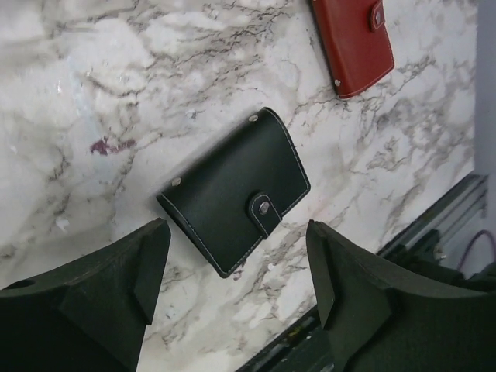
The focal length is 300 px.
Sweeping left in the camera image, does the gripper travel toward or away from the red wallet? away from
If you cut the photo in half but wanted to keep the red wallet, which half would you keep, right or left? right
